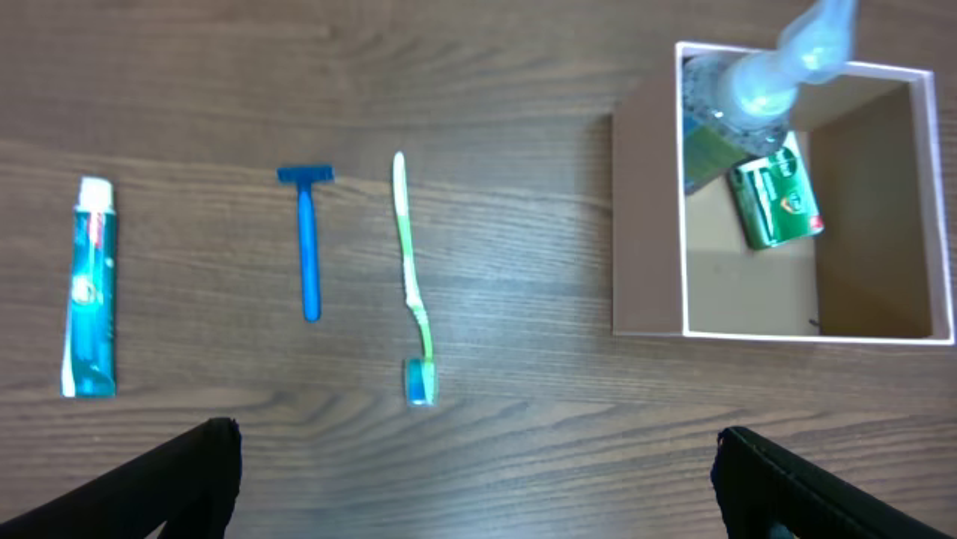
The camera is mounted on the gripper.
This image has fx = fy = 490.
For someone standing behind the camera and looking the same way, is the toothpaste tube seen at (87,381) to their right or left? left
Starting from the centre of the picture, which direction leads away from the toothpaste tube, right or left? right
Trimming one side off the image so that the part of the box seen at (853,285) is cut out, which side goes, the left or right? right
